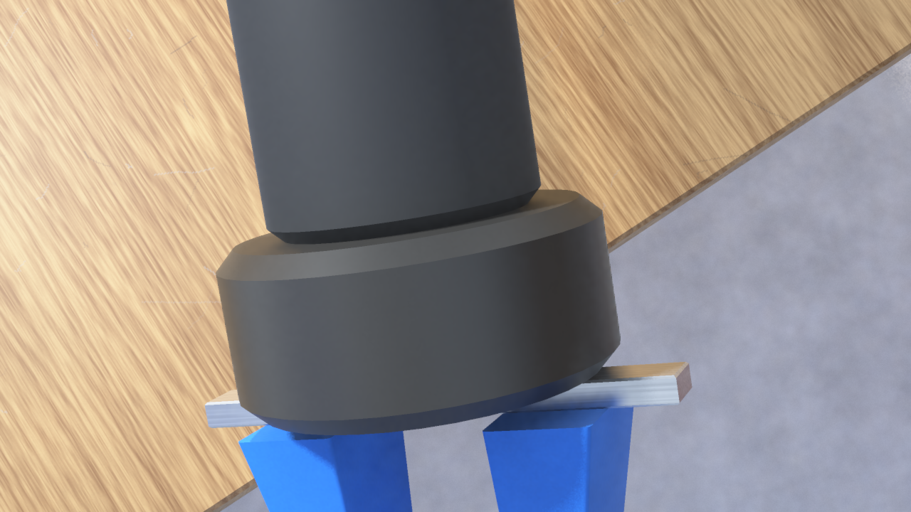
Checking: how far is point (647, 178) from my camera right now (m)? Number only.
0.59
Who's farther from the camera here, point (890, 188) or point (540, 466)?
point (890, 188)
Camera-to-point (420, 460) range (m)? Number only.
1.29
